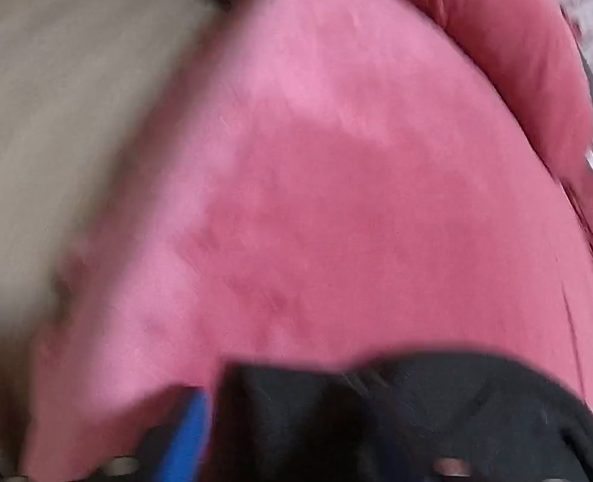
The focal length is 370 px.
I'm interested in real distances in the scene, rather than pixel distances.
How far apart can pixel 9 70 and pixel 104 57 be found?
0.230 m

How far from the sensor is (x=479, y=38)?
2.091 feet

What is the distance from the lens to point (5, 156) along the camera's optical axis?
0.499m

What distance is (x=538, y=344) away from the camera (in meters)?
0.285

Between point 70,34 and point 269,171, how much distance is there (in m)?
0.878

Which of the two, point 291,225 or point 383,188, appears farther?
point 383,188

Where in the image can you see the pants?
(350, 449)

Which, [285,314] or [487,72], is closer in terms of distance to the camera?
[285,314]

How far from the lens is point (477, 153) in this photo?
0.372 m

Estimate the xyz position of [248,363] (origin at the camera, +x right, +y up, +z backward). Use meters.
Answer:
(-0.018, -0.045, -0.129)

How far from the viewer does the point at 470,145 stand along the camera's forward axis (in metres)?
0.364

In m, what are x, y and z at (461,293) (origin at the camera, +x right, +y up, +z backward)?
(0.109, -0.032, -0.224)

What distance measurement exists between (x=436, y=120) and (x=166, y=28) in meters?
0.874

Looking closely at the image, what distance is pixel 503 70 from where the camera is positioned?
2.246ft

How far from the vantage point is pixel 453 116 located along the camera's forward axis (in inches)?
14.72

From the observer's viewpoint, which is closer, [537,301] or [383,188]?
[383,188]

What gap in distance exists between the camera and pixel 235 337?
0.435 feet

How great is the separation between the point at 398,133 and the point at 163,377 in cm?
23.5
